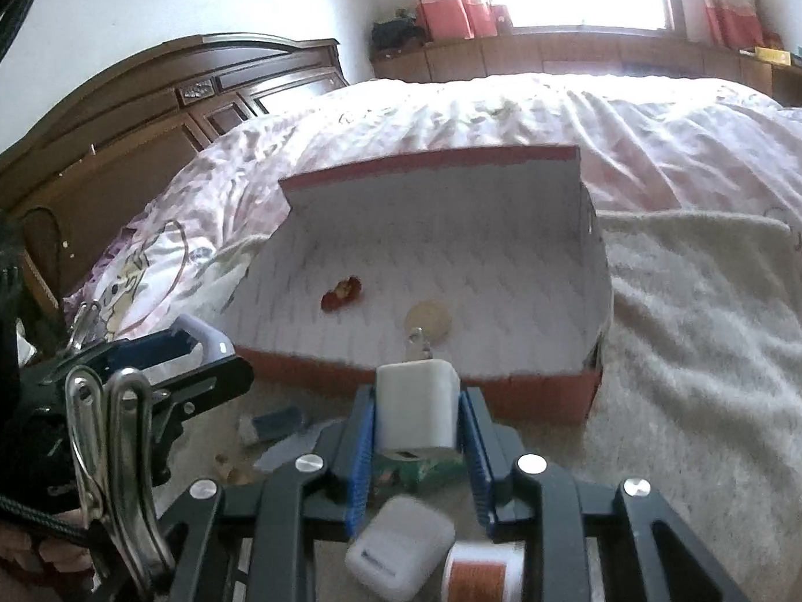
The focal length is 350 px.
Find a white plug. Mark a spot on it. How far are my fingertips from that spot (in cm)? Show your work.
Where the fingertips would meet: pixel (417, 403), depth ~ 12.9 cm
White plug: pixel (417, 408), depth ~ 10.2 cm
Forward = object depth - fingertip depth = 10.2 - 12.9 = -2.7 cm
Right of the fingertips ~ 0.0 cm
Down from the fingertips ~ -0.6 cm
Total distance = sqrt(forward**2 + right**2 + down**2) = sqrt((-2.7)**2 + 0.0**2 + (-0.6)**2) = 2.8 cm
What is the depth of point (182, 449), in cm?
23.9
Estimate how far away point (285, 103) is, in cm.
130.2
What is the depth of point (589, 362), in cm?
15.0
